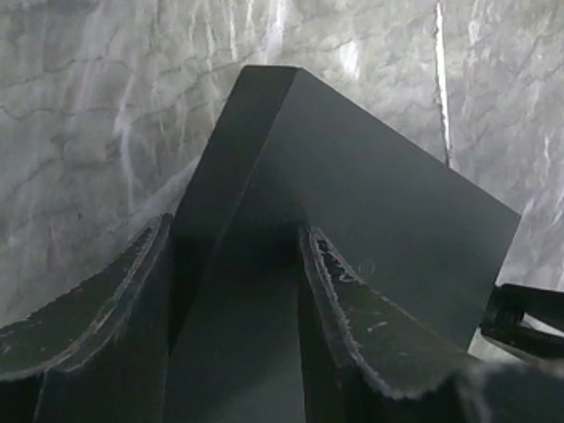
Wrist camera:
Can you measure the surface at <319, 132> to the surface at <239, 284>? Answer in centimetres.
3.9 cm or so.
Distance from the switch near <382, 210> to the surface at <18, 169>? Answer in centimetres.
Somewhere around 8.7 cm.
What's the camera's distance to the switch near <382, 210>? Answer in centimetres.
About 16.1 cm from the camera.
quick check: the surface at <289, 234> or the surface at <452, 162> closer to cam?
The surface at <289, 234>, by the look of it.
How far does the surface at <289, 234> sit from the surface at <489, 391>? Answer in centimetres.
That's roughly 11.1 cm.
Checking: how far is the surface at <489, 391> from my camera right now? Answer in centimetres.
The depth is 3.4 cm.
